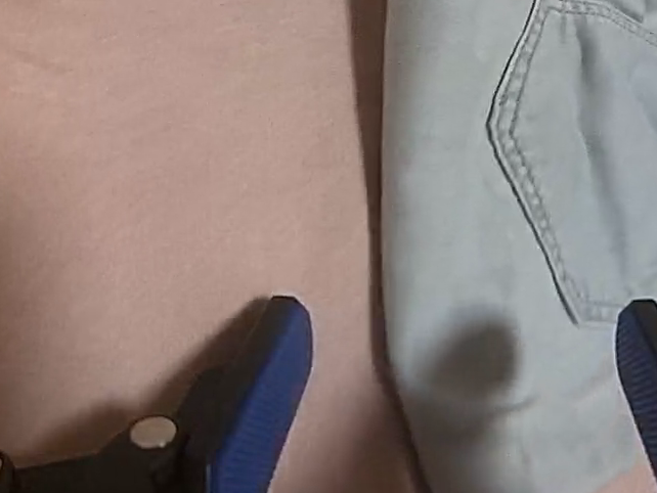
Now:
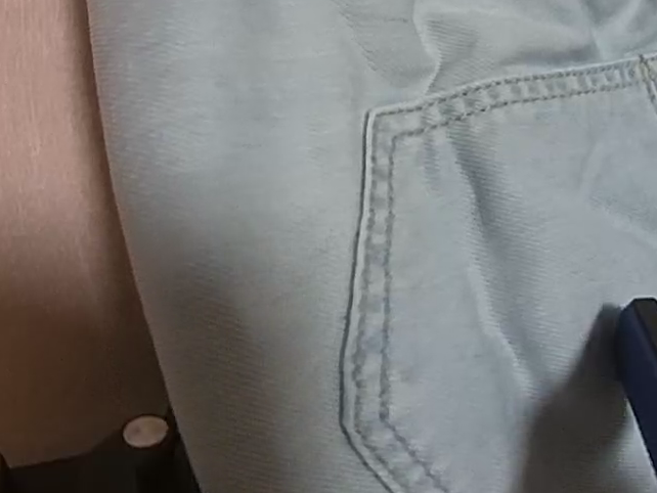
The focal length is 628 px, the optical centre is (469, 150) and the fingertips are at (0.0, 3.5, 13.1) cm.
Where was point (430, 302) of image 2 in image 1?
[548, 92]
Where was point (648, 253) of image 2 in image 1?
[654, 144]
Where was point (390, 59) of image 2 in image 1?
out of view
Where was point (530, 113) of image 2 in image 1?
[614, 27]
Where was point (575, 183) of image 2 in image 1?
[627, 77]
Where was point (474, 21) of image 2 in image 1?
out of view
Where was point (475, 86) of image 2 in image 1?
[590, 1]
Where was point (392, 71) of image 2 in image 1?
out of view
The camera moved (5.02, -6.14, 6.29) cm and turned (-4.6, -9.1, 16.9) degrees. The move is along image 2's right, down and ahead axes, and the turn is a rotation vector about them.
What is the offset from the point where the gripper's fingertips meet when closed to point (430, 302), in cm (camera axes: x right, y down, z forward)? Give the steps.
Same point in image 1: (548, 92)
Lens distortion: small
Corrected for the turn = (548, 92) rotated by (4.6, 9.1, -16.9) degrees = (623, 2)
Parallax in y = 2 − 302 = -300 px
Pixels from centre = 2 − 150 = -148 px
Depth = (focal length × move down − pixels from centre × move ahead) ÷ parallax = (628 × (-6.14) − (-148) × 6.29) ÷ (-300) = (-3855.92 − (-930.92)) ÷ (-300) = -2925 ÷ (-300) = 9.8 cm
Right of the camera = (x − centre x) × depth ÷ focal length = (430 − 469) × 9.8 ÷ 628 = -0.6 cm
Down from the camera = (y − centre y) × depth ÷ focal length = (302 − 150) × 9.8 ÷ 628 = 2.4 cm
Offset = (right, down, depth) − fingertips = (-0.6, 2.4, 9.8) − (0.0, 3.5, 13.1) = (-0.6, -1.1, -3.3) cm
Between the fingers? no
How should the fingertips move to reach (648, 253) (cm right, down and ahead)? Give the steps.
Same point in image 1: (654, 144)
Lens distortion: small
Corrected for the turn = (654, 144) rotated by (4.6, 9.1, -16.9) degrees = (751, 19)
Parallax in y = 19 − 253 = -234 px
Pixels from centre = 19 − 150 = -131 px
Depth = (focal length × move down − pixels from centre × move ahead) ÷ parallax = (628 × (-6.14) − (-131) × 6.29) ÷ (-234) = (-3855.92 − (-823.99)) ÷ (-234) = -3031.93 ÷ (-234) = 13.0 cm
Right of the camera = (x − centre x) × depth ÷ focal length = (648 − 469) × 13.0 ÷ 628 = 3.7 cm
Down from the camera = (y − centre y) × depth ÷ focal length = (253 − 150) × 13.0 ÷ 628 = 2.1 cm
Offset = (right, down, depth) − fingertips = (3.7, 2.1, 13.0) − (0.0, 3.5, 13.1) = (3.7, -1.4, -0.1) cm
Between the fingers? maybe
